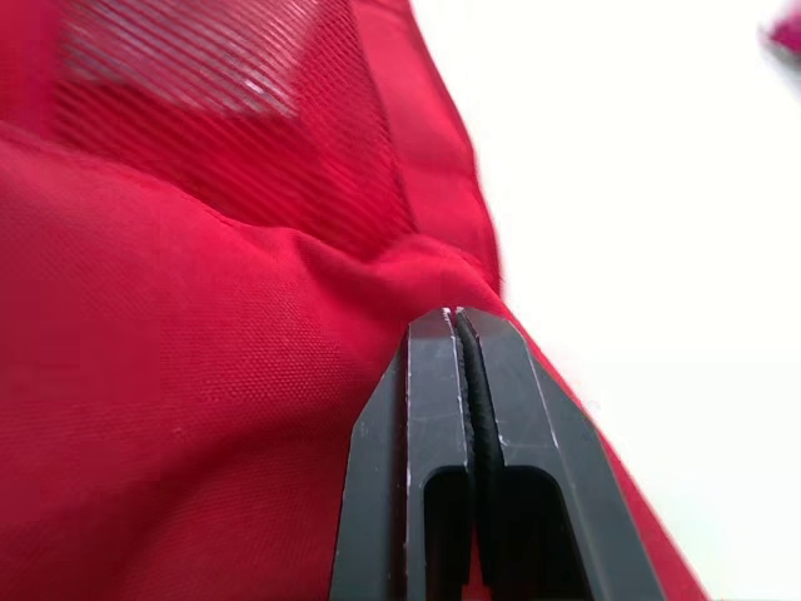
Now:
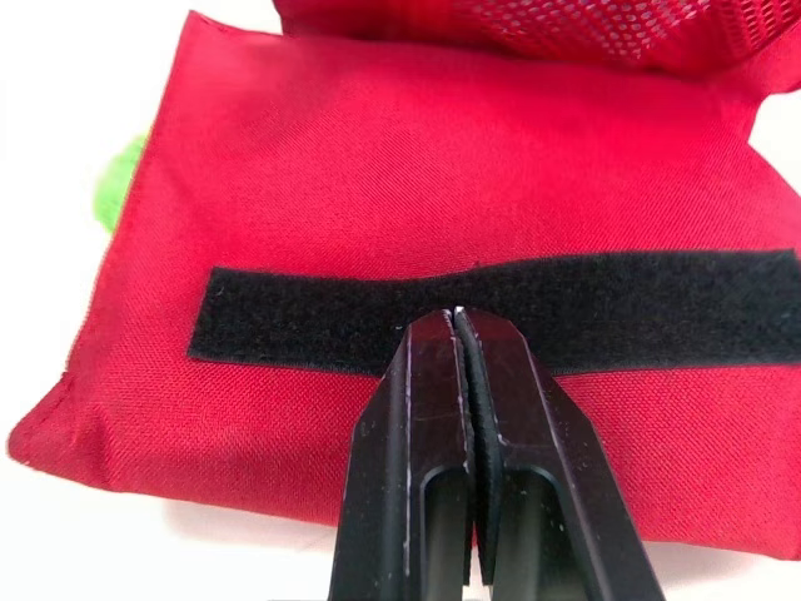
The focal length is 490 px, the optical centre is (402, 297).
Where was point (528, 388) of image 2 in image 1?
on the gripper
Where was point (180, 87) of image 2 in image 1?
out of view
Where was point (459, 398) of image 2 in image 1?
on the gripper
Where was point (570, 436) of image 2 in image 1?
on the gripper
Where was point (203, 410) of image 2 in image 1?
out of view
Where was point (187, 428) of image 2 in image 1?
out of view
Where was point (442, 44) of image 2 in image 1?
out of view
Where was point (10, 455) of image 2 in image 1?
out of view
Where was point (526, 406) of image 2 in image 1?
on the gripper
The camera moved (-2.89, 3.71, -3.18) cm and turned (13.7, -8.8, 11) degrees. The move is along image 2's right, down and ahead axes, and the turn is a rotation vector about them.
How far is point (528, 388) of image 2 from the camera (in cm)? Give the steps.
In image 1: it moves with the camera, so can't triangulate
Estimated depth ~ 6.8 cm
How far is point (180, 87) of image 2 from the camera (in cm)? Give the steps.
In image 1: out of view, so can't triangulate
Estimated depth ~ 14.6 cm
